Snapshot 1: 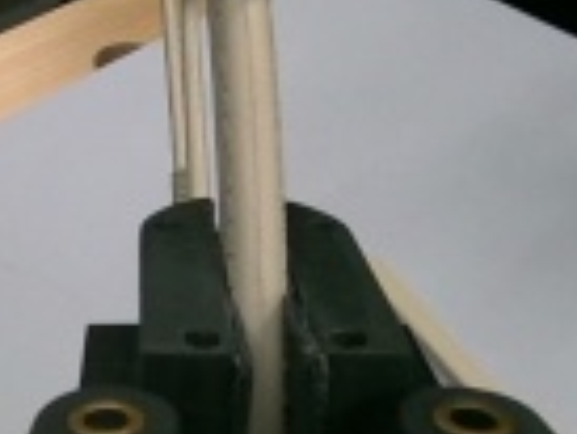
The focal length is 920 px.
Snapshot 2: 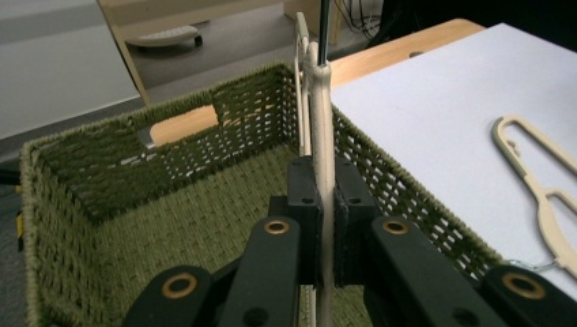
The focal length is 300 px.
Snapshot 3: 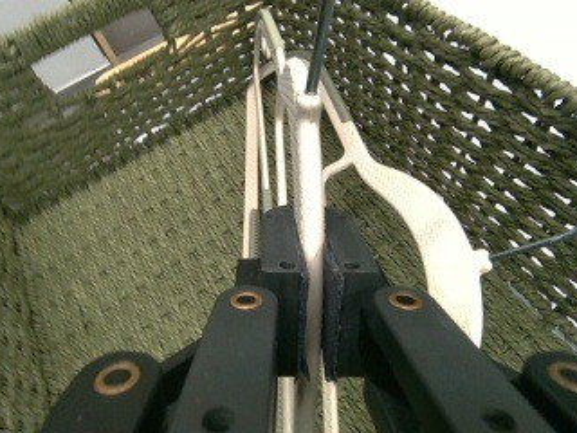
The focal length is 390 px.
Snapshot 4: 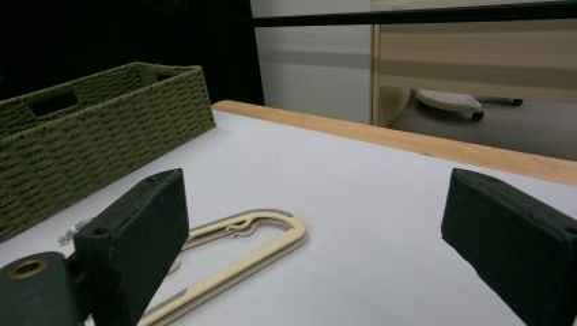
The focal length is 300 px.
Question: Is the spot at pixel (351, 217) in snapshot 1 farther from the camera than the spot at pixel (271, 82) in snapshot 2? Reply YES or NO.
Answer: YES

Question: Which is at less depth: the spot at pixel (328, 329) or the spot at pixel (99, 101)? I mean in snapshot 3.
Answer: The spot at pixel (328, 329)

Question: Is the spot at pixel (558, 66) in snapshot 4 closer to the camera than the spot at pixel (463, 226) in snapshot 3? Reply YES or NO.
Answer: NO

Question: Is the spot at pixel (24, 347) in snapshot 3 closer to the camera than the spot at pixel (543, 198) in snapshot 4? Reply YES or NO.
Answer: YES

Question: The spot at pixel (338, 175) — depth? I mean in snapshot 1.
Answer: 21.0 inches

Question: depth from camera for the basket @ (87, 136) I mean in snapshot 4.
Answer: 16.7 inches

